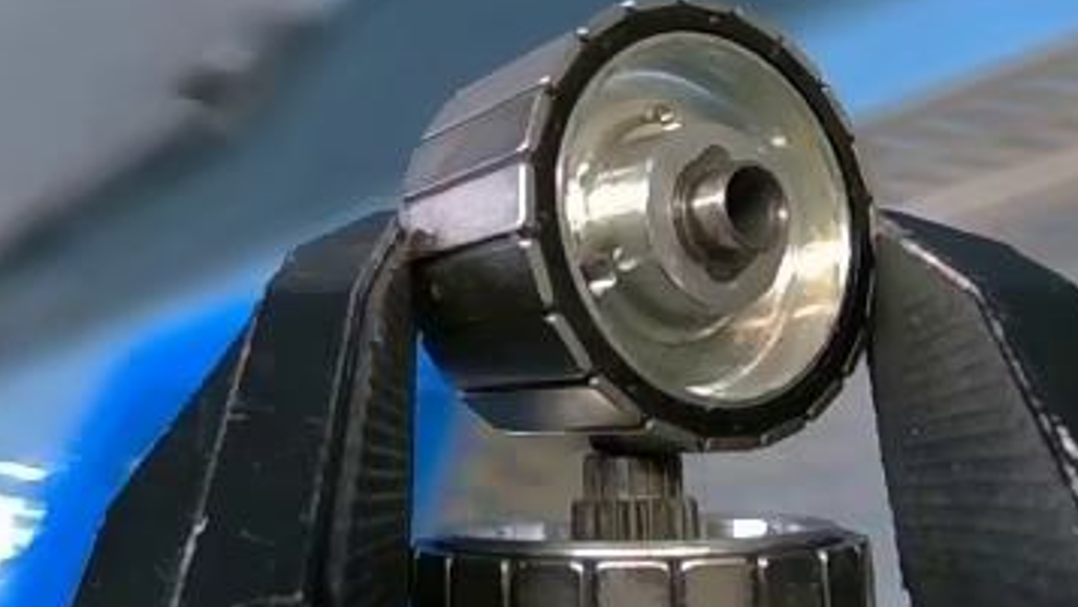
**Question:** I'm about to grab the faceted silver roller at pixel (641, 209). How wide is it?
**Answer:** Approx. 3.9 cm

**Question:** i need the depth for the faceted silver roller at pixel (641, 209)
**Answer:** Approx. 9.5 cm

